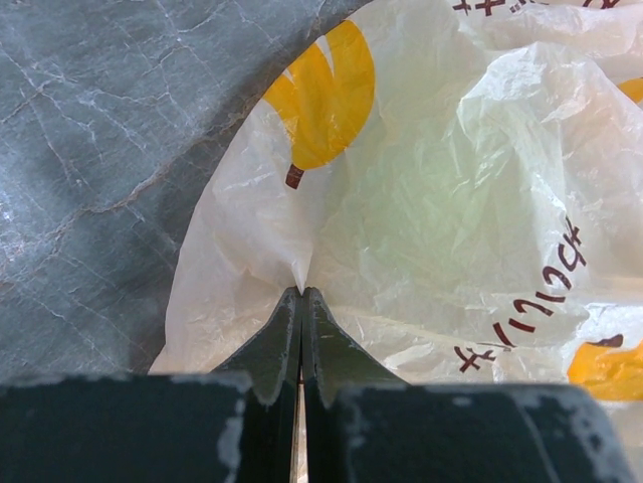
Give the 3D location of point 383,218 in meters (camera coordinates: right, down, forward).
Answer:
(0.026, -0.010, 0.186)

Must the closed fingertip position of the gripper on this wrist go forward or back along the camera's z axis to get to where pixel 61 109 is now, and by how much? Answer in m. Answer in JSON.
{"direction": "back", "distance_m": 0.018}

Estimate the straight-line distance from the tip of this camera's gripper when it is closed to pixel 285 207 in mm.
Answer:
35

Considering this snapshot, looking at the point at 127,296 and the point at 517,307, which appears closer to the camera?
the point at 127,296

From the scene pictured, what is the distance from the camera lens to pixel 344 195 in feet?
0.594

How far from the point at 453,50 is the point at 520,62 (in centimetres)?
3.5

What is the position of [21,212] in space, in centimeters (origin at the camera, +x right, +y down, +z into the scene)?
(-9.5, -0.9, 13.3)

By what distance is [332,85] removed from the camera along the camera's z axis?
170mm

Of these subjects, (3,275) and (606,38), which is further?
(606,38)

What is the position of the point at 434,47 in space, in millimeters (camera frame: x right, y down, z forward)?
(47, -81, 183)

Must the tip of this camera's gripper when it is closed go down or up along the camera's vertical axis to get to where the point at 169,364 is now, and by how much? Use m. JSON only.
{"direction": "down", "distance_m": 0.026}

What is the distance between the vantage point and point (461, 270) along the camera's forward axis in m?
0.195

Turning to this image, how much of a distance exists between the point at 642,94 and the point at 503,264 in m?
0.125

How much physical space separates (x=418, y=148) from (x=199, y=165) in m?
0.091

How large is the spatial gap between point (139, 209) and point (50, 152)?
0.105 feet

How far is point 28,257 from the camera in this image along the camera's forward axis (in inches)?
5.40

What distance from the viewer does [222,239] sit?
153mm

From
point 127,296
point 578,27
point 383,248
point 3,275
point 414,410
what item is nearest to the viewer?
point 414,410

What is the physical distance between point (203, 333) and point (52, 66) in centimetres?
9.8

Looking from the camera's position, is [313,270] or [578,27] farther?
[578,27]

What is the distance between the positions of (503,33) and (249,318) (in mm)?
168

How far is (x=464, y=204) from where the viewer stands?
19.4 cm

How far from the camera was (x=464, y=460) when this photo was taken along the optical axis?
3.0 cm

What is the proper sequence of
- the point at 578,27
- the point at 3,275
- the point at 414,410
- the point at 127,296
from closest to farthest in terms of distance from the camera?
the point at 414,410
the point at 3,275
the point at 127,296
the point at 578,27

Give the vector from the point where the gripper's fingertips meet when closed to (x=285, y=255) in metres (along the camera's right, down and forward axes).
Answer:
(-0.006, -0.014, 0.004)

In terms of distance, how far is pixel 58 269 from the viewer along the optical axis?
0.143 m

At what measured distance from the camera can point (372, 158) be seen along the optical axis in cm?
18.3
